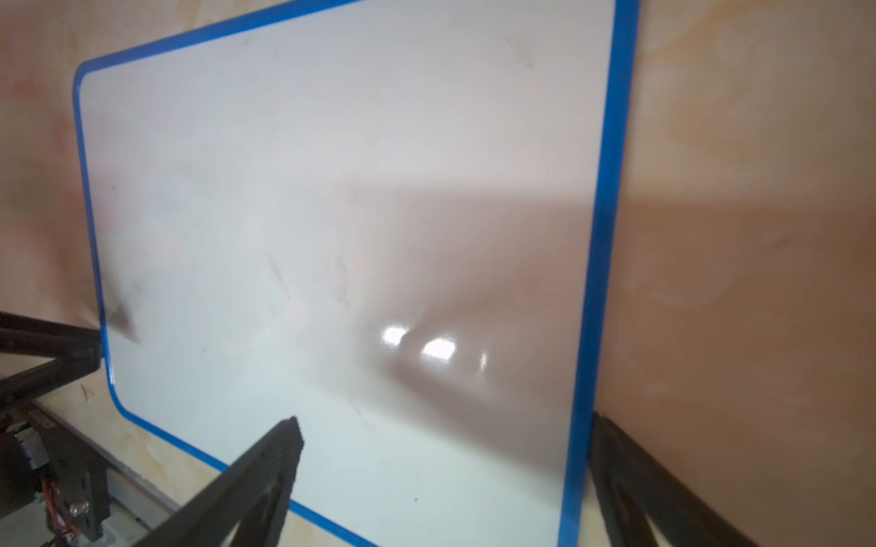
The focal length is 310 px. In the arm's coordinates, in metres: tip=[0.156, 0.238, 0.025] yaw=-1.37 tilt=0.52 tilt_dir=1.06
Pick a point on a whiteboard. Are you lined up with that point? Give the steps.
Whiteboard: pixel (351, 169)
Spot straight below the gripper: (459, 408)
Offset right in the picture ~ -0.043 m
Offset up in the picture ~ 0.082 m
Picture right, in the arm's axes = (cos(yaw), sin(yaw)) = (cos(-1.37), sin(-1.37)) = (0.199, -0.980)
Picture up, in the arm's axes = (-sin(yaw), cos(yaw)) = (0.980, 0.199)
Move = offset right * picture right + offset up * picture up = -0.043 * (0.199, -0.980) + 0.082 * (0.980, 0.199) = (0.072, 0.058) m
New position = tip + move = (0.156, 0.238) + (0.072, 0.058) = (0.228, 0.296) m
Distance to move = sqrt(0.072**2 + 0.058**2) = 0.092 m
Lined up (within 0.02 m)? 0.092 >= 0.02, so no
